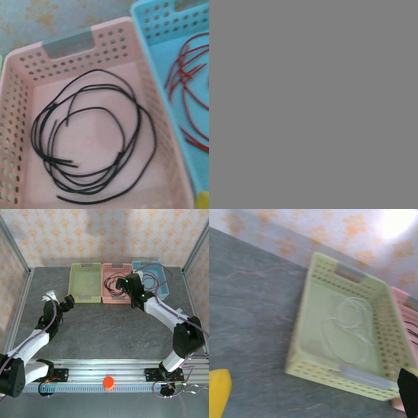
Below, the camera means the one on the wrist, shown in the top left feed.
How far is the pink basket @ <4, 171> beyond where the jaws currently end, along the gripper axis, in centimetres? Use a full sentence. Ignoring sideways offset, the pink basket @ <4, 171> is ahead of the fingertips along the tool axis by 16.0 cm.
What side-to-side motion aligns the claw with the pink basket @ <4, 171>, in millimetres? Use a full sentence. The side offset from the fingertips to the pink basket @ <4, 171> works out to 103 mm to the left.
